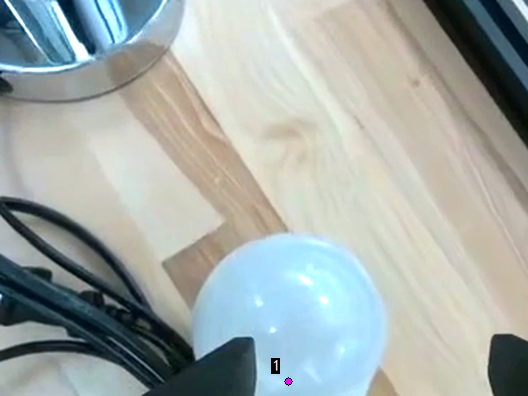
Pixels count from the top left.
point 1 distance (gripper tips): 36 millimetres.
